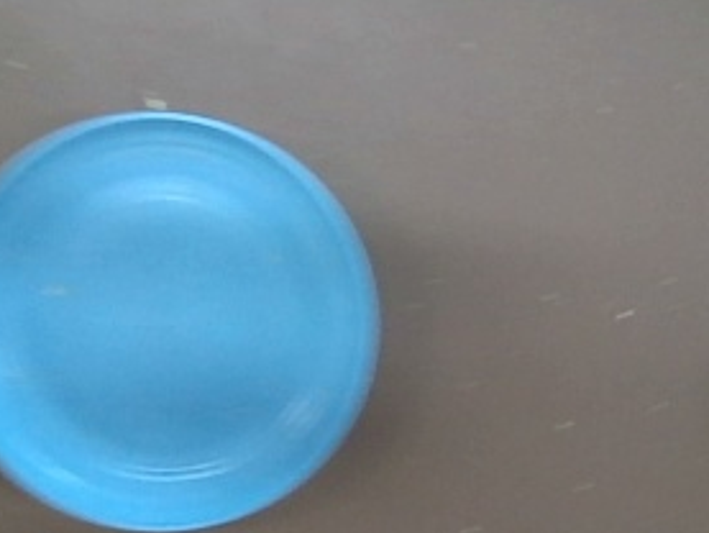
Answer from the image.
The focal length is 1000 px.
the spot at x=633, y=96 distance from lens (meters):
0.49
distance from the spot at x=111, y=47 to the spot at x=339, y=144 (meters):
0.12
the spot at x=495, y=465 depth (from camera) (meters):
0.51
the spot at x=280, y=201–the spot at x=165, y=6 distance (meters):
0.11
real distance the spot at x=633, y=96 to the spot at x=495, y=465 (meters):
0.20
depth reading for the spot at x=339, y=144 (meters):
0.47
